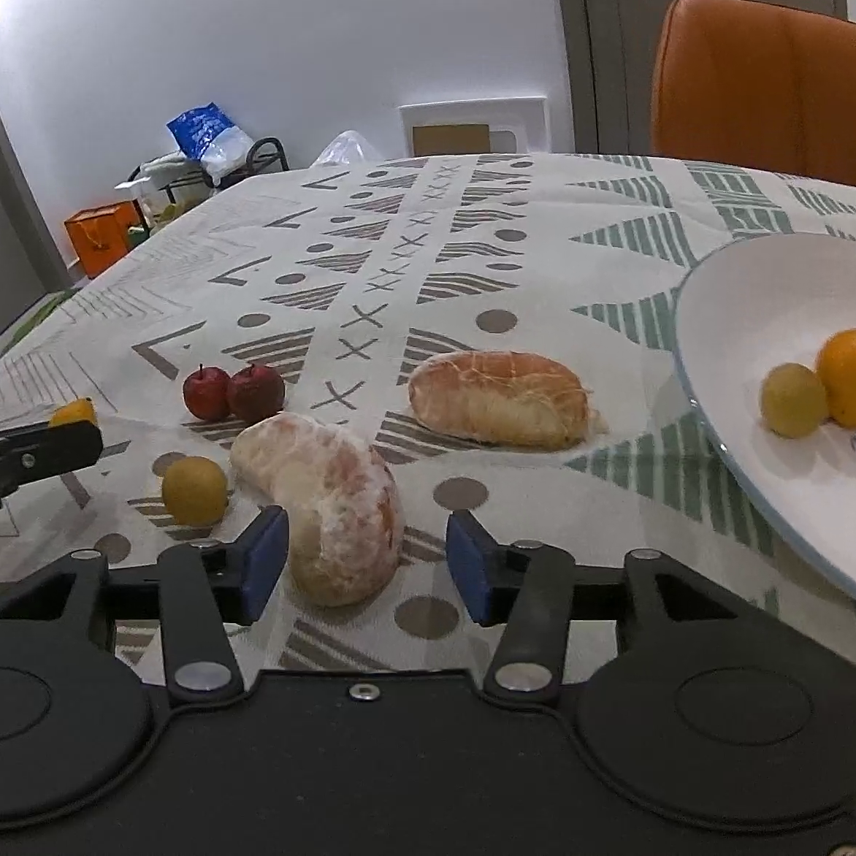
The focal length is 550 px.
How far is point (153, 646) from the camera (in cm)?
15.7
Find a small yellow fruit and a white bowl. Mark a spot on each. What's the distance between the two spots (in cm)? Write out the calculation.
Small yellow fruit: at (194, 489), depth ≈ 18.5 cm
White bowl: at (788, 528), depth ≈ 10.1 cm
Offset across the image ≈ 16.4 cm
Depth offset = 18.5 - 10.1 = 8.4 cm
Distance = √(offset across the image² + depth offset²) = √(16.4² + 8.4²) = 18.4 cm
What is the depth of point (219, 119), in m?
1.757
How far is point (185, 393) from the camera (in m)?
0.240
